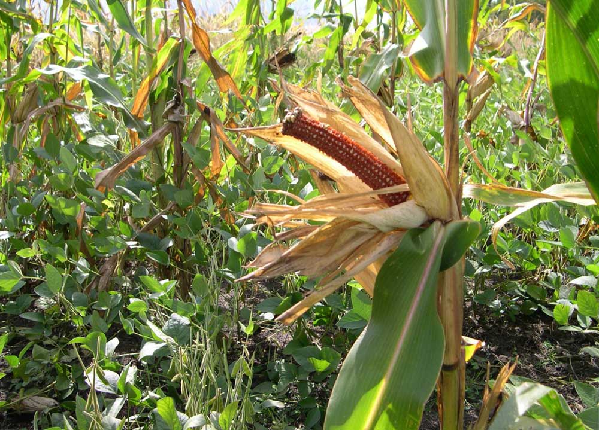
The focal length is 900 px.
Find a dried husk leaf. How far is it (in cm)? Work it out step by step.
Location: (407, 152)
Edge pixels: (349, 77), (451, 218)
Apparent size = sqrt((451 - 349)^2 + (218 - 77)^2) = 174 px
Actual size: about 19.0 cm
Depth = focal length * actual size / apparent size = 900 * 19.0 / 174 = 98.3 cm
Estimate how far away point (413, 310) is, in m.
0.95
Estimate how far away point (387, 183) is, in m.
1.02
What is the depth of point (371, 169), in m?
1.01
